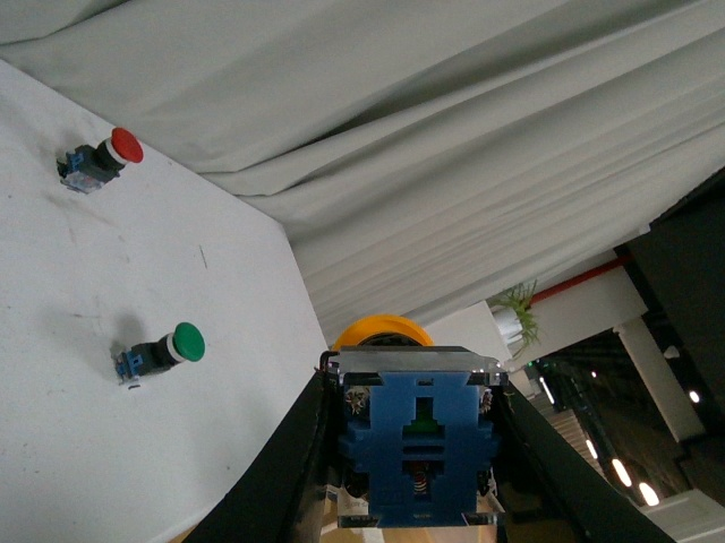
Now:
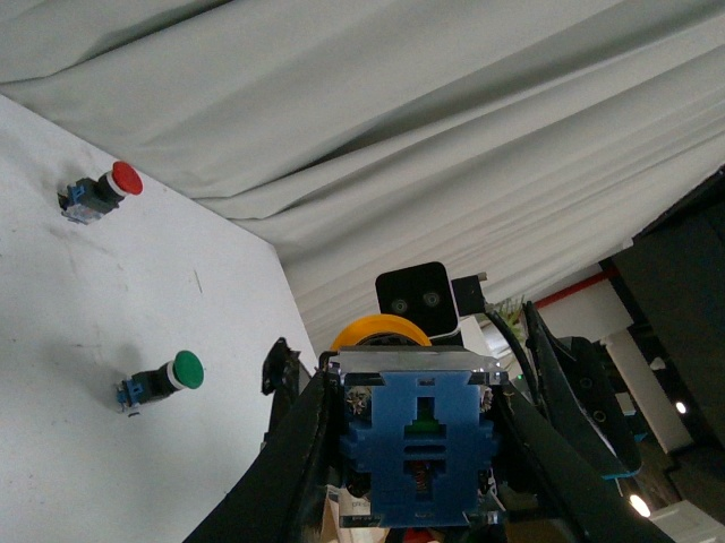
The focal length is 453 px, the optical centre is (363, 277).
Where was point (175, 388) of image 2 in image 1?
[175, 361]
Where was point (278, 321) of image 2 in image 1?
[285, 301]
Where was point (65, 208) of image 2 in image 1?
[64, 176]
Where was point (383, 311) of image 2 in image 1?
moved
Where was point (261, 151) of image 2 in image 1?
[267, 122]
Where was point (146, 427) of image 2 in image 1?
[146, 399]
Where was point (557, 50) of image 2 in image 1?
[578, 17]
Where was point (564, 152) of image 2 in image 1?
[582, 129]
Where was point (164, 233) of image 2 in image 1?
[168, 207]
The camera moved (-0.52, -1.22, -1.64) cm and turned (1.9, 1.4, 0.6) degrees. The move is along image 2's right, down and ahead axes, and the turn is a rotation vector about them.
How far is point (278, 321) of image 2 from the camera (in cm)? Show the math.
Match in image 1: (285, 301)
Lens distortion: small
Corrected for the turn = (285, 301) rotated by (-1.9, -1.4, -0.6) degrees = (274, 317)
Parallax in x = 274 − 278 = -4 px, too small to triangulate
Estimated depth ≈ 89.1 cm
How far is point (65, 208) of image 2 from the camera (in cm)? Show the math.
Match in image 1: (64, 176)
Lens distortion: small
Corrected for the turn = (64, 176) rotated by (-1.9, -1.4, -0.6) degrees = (49, 193)
Parallax in x = 49 − 65 = -16 px
Pixels from centre = 49 − 363 = -314 px
Depth = (focal length × move right − pixels from centre × move ahead) / parallax = (453 × (-0.52) − (-314) × (-1.64)) / (-16) = (-235.56 − 514.96) / (-16) = -750.52 / (-16) = 46.9 cm
